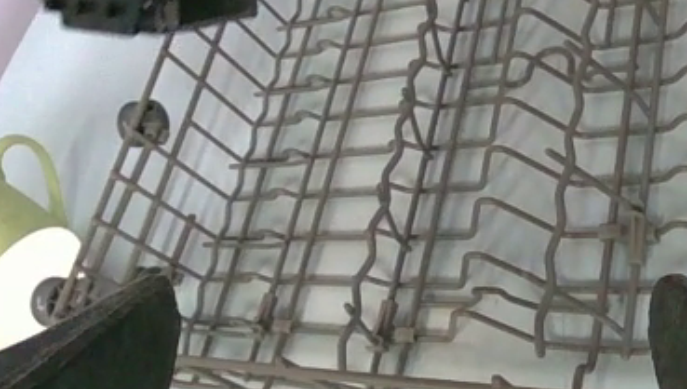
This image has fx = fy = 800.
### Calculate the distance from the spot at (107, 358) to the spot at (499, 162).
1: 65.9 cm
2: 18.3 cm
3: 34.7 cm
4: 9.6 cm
3

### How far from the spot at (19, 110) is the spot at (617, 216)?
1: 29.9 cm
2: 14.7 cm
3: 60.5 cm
3

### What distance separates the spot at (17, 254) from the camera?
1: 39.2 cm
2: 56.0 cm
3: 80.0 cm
2

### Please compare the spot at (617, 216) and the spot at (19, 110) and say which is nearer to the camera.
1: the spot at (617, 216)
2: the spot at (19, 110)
1

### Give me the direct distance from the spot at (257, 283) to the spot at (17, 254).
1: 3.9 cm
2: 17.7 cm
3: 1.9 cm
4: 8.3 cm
2

